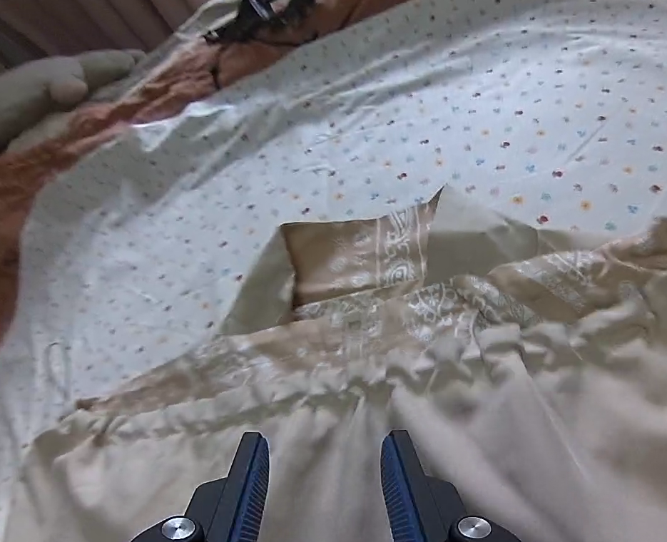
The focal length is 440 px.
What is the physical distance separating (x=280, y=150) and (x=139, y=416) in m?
0.290

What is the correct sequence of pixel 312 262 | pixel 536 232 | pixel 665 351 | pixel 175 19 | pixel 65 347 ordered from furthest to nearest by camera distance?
pixel 175 19, pixel 65 347, pixel 312 262, pixel 536 232, pixel 665 351

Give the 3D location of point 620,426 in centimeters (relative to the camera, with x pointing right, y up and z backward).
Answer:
(12.7, -6.3, -15.6)

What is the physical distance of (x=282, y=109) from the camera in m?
0.480

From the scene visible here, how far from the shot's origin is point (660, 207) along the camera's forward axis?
0.690ft

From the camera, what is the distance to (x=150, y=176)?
1.814 ft

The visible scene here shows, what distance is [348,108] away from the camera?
17.13 inches

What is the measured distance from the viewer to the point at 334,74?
483 millimetres

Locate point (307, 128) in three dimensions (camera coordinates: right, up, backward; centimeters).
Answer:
(-2.6, 15.1, -45.1)

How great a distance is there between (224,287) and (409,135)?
200 millimetres

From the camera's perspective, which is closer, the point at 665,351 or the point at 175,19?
the point at 665,351

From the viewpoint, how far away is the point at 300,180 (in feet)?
1.287

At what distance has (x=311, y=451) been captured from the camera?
21.9 centimetres

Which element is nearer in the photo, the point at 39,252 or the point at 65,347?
the point at 65,347

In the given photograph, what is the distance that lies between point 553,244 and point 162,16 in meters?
1.410

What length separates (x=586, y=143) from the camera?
26.7 centimetres

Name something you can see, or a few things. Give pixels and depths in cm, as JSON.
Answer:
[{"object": "beige garment", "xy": [566, 414], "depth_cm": 17.1}]

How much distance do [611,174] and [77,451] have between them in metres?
0.437
